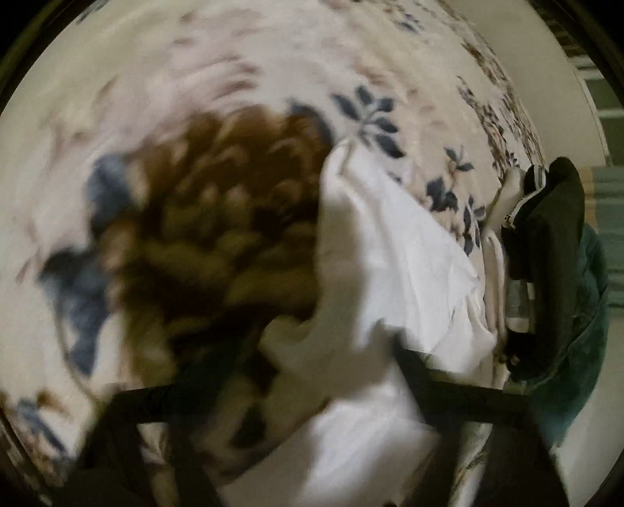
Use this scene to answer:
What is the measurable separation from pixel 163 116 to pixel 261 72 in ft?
0.197

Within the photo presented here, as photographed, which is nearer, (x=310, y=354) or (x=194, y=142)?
(x=194, y=142)

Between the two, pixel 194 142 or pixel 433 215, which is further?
pixel 433 215

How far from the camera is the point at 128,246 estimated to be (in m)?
0.080

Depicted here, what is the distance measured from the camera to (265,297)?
11.2cm

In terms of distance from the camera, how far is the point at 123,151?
0.074 meters

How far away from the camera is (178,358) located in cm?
9.2

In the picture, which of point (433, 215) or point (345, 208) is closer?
point (345, 208)

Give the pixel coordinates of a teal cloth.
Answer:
(589,312)

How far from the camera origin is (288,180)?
114mm

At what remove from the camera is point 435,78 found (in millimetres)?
185

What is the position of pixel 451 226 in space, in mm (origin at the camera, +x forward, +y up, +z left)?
(188, 34, -127)

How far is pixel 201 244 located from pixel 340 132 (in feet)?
0.333

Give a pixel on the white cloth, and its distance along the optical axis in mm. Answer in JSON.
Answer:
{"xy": [390, 249], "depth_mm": 129}

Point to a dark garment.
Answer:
(554, 249)

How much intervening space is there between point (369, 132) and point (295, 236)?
0.293ft

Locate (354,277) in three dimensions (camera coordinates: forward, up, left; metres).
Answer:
(0.118, -0.007, -0.021)

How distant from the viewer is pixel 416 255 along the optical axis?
153 millimetres

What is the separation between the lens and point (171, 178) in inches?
3.44

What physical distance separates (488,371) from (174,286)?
44.4 centimetres
